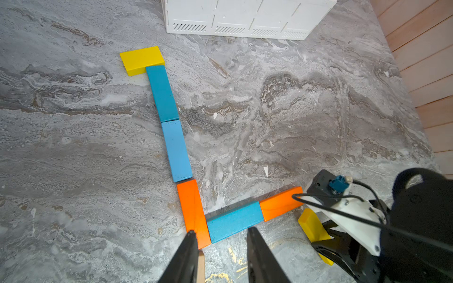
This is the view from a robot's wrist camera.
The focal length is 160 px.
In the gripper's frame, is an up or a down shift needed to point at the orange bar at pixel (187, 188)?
down
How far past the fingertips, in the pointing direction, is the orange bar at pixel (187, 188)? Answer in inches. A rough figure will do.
5 inches
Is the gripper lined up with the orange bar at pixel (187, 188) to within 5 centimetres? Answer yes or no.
no
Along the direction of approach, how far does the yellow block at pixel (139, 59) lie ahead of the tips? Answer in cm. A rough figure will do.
22 centimetres
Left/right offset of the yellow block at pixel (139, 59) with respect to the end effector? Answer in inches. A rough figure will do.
5 inches left
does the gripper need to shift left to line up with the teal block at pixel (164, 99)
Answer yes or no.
yes
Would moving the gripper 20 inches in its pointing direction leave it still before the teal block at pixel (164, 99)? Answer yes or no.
no
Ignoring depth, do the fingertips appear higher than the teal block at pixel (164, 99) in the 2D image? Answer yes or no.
no
